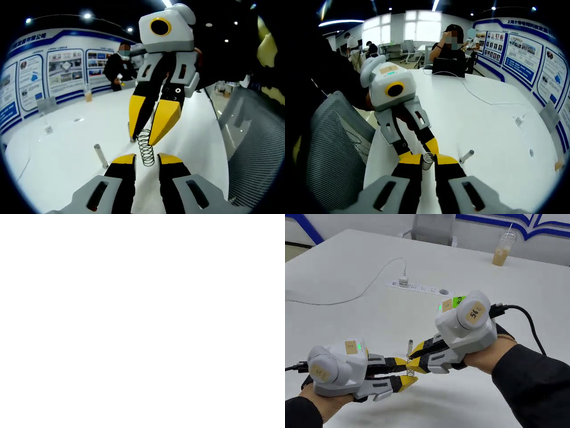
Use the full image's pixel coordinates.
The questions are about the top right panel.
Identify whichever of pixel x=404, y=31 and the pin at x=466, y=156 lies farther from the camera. I'd go with pixel x=404, y=31.
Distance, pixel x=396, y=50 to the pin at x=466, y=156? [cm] About 462.2 centimetres apart.
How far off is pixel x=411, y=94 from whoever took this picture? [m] That's 0.155 metres.
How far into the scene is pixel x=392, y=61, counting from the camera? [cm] Close to 363.6 centimetres.
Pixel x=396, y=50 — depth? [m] 3.475 metres, roughly.
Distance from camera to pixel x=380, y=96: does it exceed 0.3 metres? no
